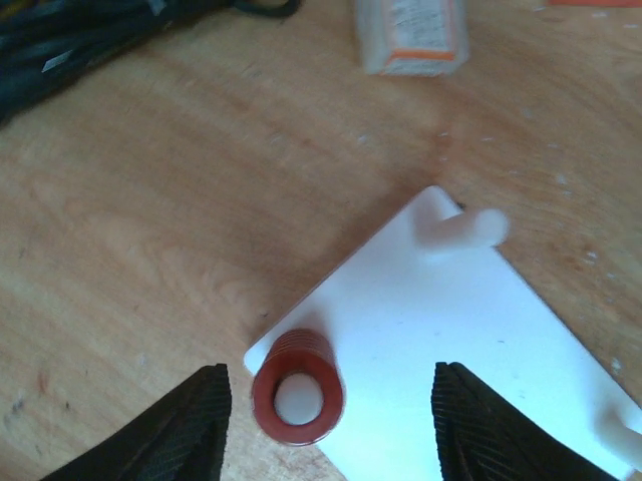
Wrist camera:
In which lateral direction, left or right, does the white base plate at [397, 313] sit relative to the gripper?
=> Right
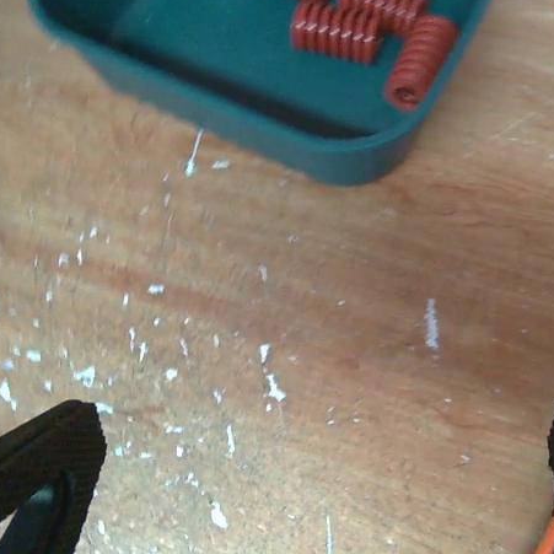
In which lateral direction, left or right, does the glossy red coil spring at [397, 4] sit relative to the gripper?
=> Right
